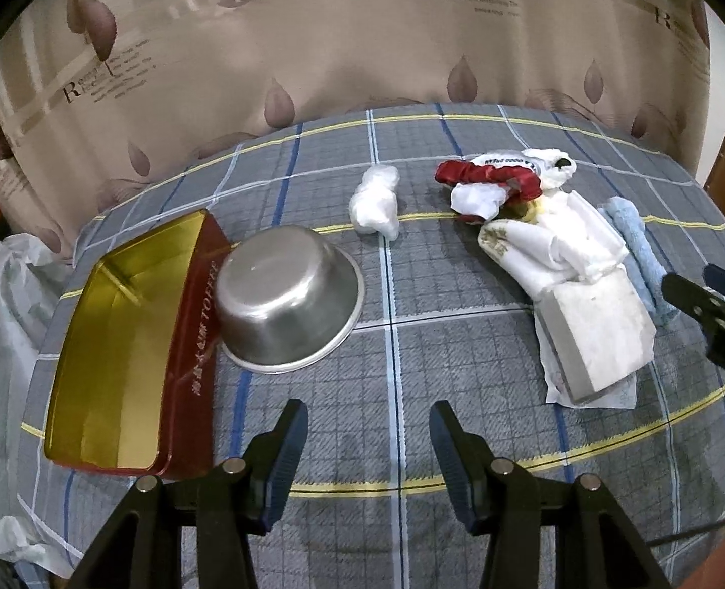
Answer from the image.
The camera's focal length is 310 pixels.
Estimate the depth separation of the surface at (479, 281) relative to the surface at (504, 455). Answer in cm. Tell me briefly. 7.6cm, approximately.
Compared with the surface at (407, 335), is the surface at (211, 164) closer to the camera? No.
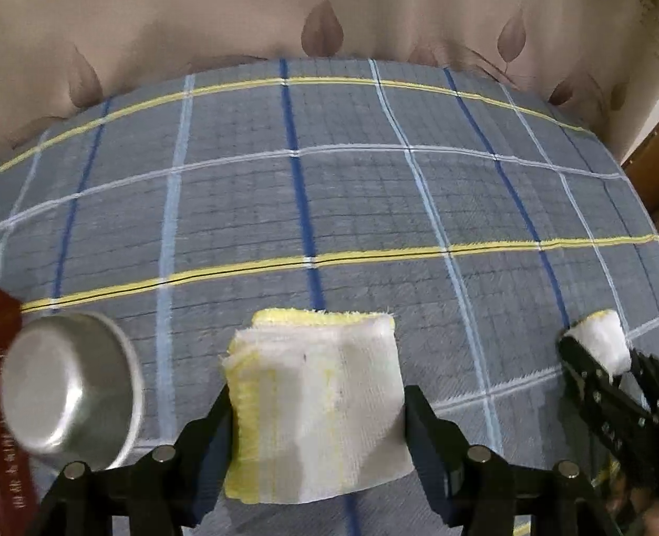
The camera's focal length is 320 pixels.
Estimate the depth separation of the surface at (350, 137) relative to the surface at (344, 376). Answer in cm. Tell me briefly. 17.1cm, approximately.
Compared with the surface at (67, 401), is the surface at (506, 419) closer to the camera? No.
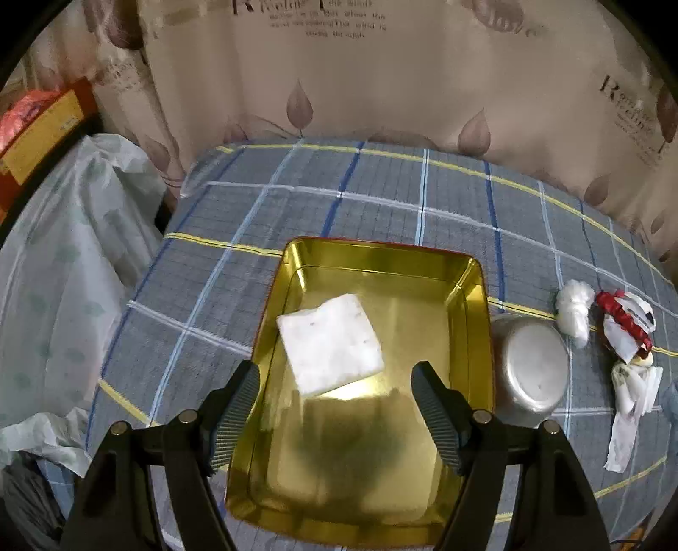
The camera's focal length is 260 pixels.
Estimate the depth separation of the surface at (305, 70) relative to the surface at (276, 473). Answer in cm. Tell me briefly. 11.1cm, approximately.
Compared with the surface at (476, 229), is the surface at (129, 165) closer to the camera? No.
